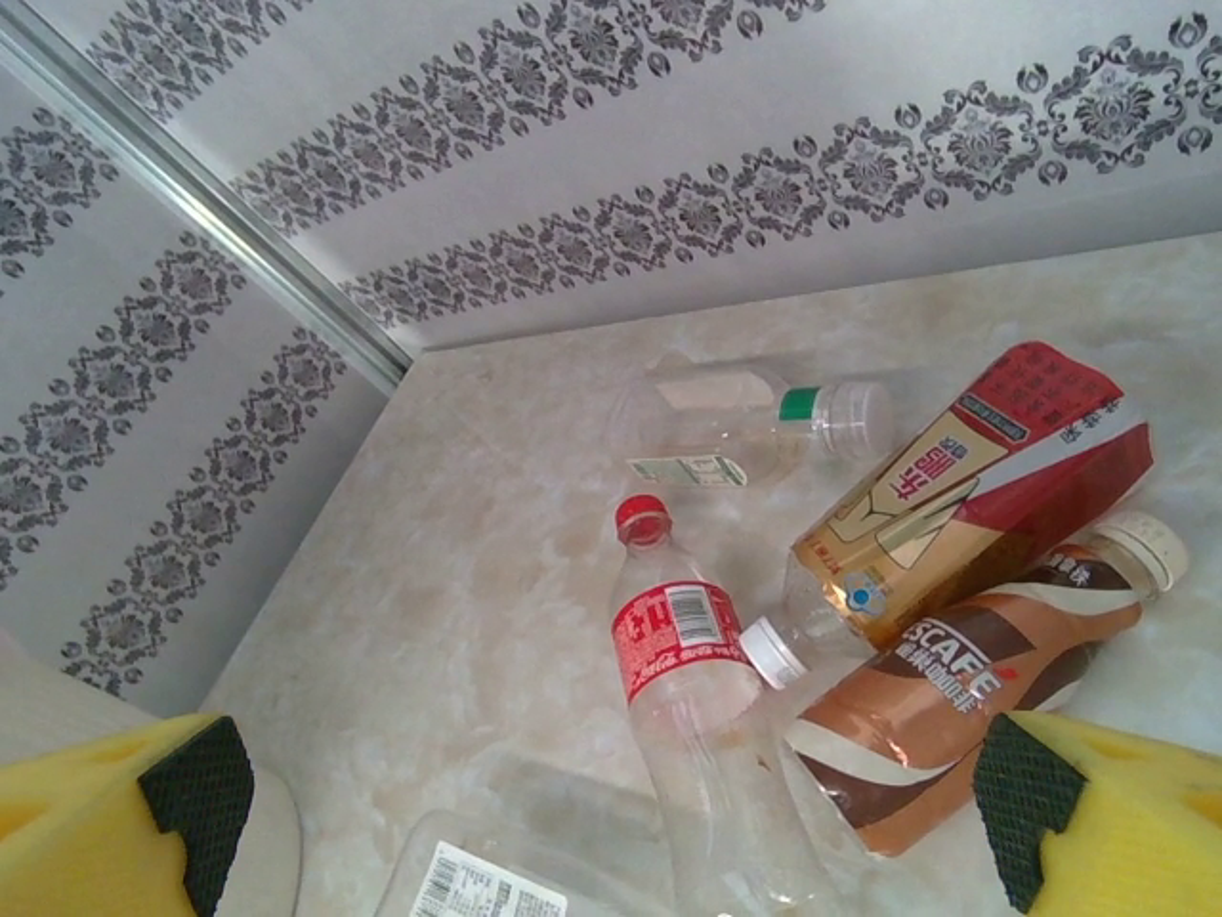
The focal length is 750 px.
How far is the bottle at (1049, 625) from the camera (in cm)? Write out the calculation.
True size ≈ 16.1 cm
Endpoints: (833, 798), (1169, 530)
Size in pixels = sqrt((1169 - 833)^2 + (798 - 530)^2) = 430 px
Depth = focal length * true size / size in pixels = 750 * 16.1 / 430 = 28.1 cm
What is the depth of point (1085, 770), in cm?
7.4
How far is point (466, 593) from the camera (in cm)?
53.5
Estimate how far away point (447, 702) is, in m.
0.48
